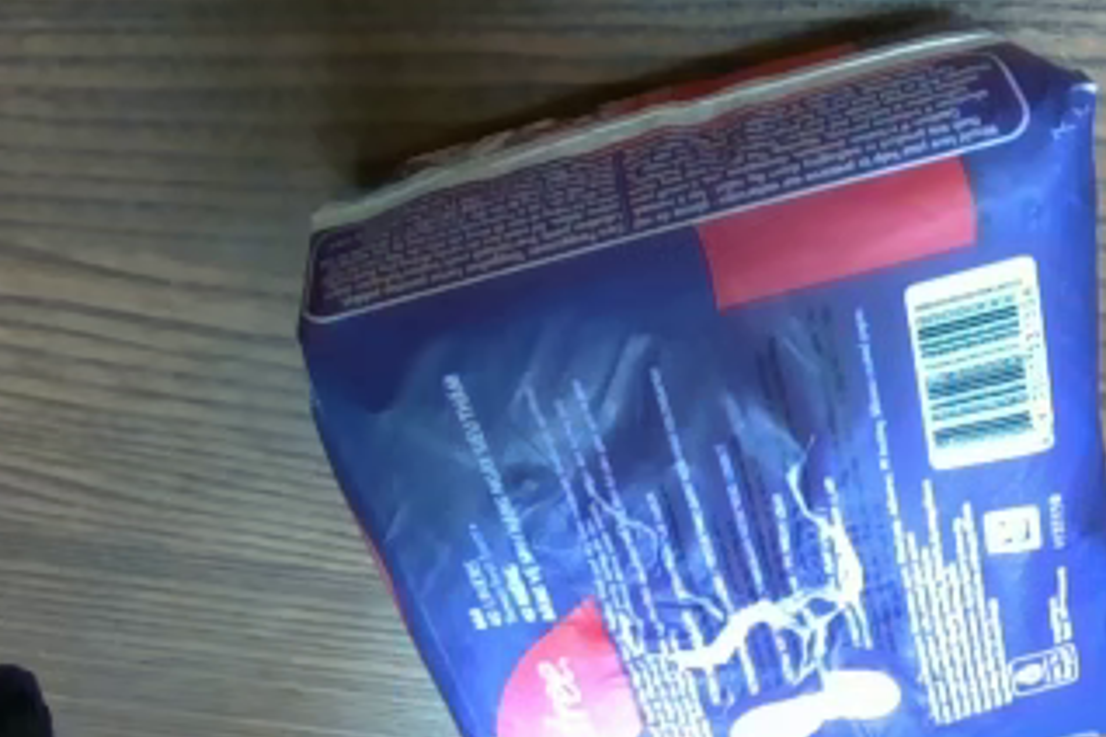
Q1. To drag the barcode away from the pack, should I pull it leftward in the picture?
A1. No

Q2. If the arm on the image's left takes whichever of the two is further left, which does it take, the barcode or the pack?
A2. The pack

